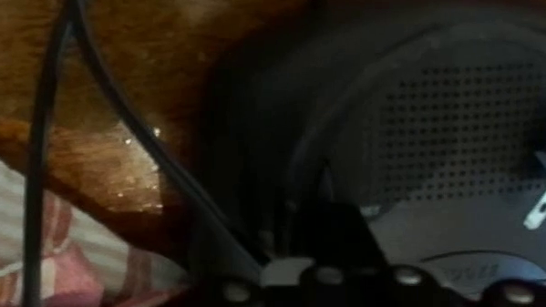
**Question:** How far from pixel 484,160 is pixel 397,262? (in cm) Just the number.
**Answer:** 3.5

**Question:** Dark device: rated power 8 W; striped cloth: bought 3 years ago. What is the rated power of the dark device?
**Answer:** 8 W

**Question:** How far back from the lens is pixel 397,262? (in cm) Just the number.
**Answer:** 18.1

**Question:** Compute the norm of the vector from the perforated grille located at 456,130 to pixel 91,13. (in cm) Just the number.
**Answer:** 10.3

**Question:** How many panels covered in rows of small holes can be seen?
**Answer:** There is one panel with rows of small holes.

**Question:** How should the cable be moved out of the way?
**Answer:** Lift it gently and avoid pulling hard or bending it sharply.

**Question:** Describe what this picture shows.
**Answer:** A blurry close-up shows a dark device with a panel of small holes and an oval badge, beside a black cable, a shiny brown wooden surface and a striped pink and pale cloth.

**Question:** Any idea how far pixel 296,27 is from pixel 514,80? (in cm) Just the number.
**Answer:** 5.6

